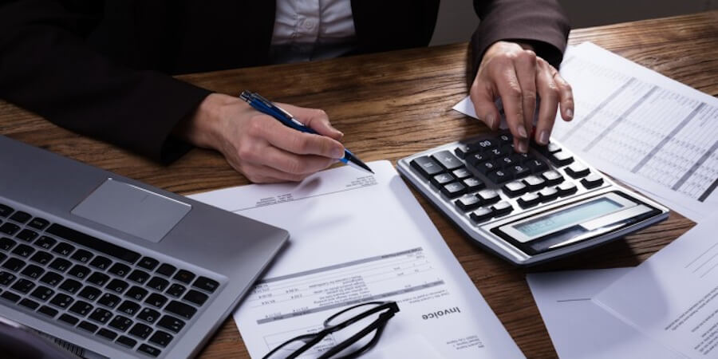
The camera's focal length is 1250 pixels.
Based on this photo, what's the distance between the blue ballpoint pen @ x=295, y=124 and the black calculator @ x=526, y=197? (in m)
The Euclidean distance from the blue ballpoint pen @ x=295, y=124 to the black calculator @ x=526, y=197 measures 0.184 m.
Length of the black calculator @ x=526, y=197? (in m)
Measured end to end, the black calculator @ x=526, y=197 is approximately 0.199 m.
